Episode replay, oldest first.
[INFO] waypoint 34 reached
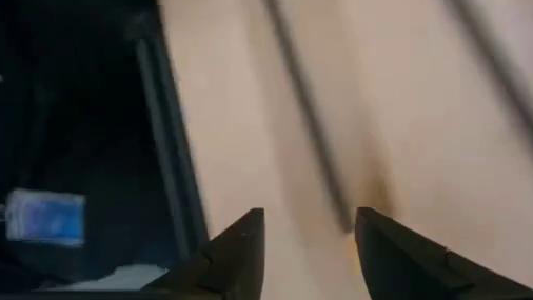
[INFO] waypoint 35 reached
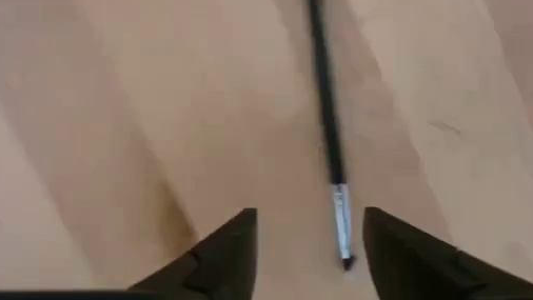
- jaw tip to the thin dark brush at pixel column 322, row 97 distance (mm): 53
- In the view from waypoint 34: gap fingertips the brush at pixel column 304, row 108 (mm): 73
